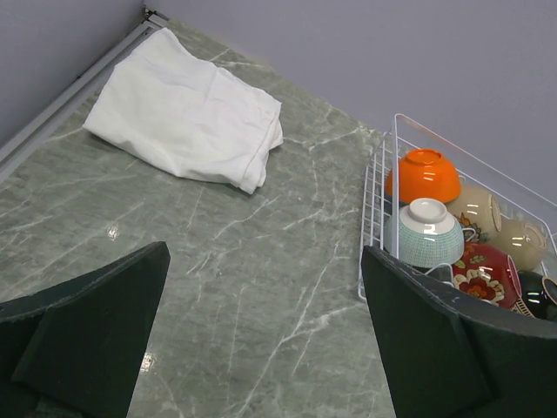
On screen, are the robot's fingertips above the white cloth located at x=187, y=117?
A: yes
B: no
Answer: B
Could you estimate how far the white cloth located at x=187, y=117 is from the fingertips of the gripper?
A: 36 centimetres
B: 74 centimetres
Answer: A
